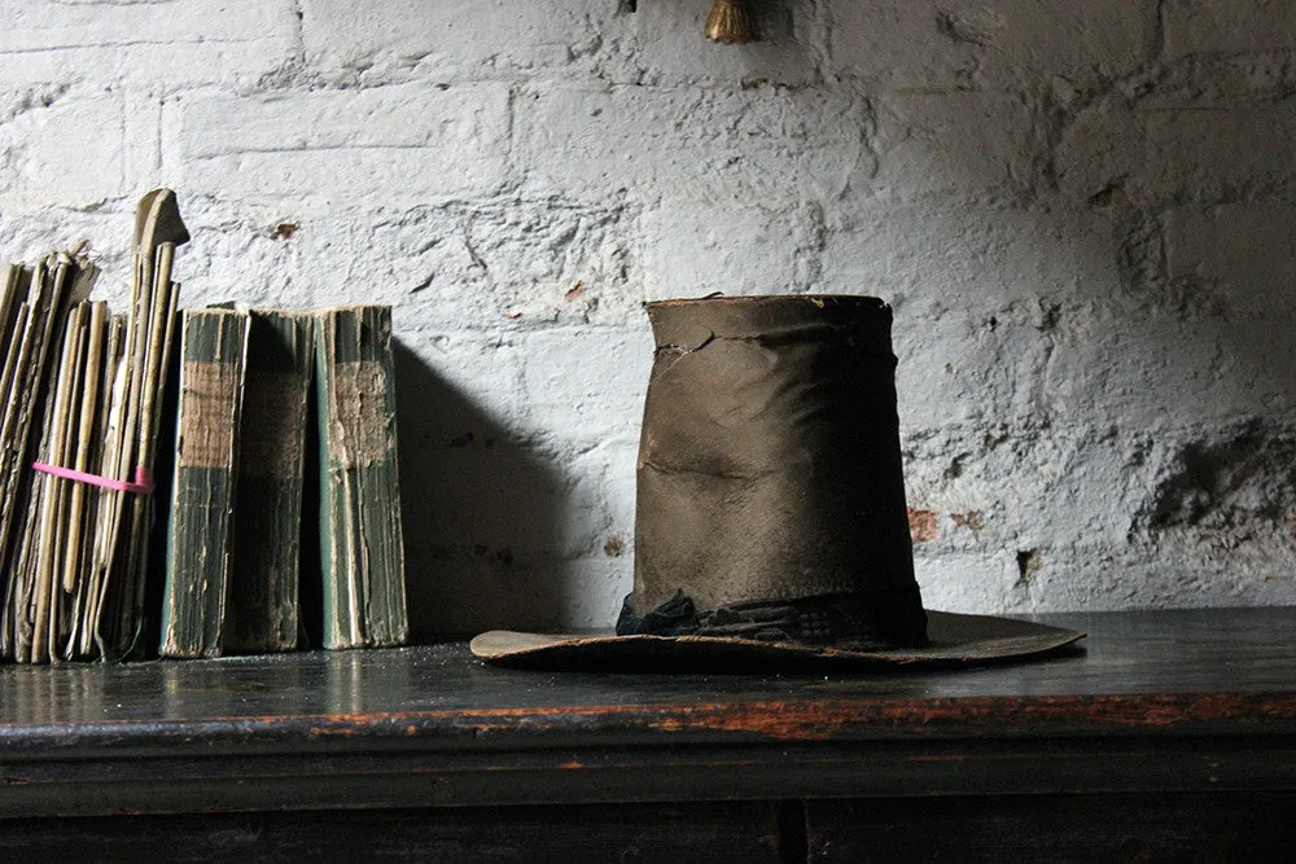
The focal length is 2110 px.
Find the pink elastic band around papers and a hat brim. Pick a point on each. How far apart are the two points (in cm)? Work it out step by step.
Pink elastic band around papers: at (103, 481), depth ≈ 126.7 cm
Hat brim: at (754, 652), depth ≈ 110.9 cm
Gap across the image ≈ 39.3 cm
Depth gap = 126.7 - 110.9 = 15.8 cm
Total distance = √(gap across the image² + depth gap²) = √(39.3² + 15.8²) = 42.4 cm
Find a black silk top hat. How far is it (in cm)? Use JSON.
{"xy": [773, 503], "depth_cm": 117.0}
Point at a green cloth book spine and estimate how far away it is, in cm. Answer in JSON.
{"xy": [205, 482], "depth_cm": 126.8}
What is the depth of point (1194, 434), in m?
1.437
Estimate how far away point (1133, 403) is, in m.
1.439
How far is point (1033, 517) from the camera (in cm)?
143.7
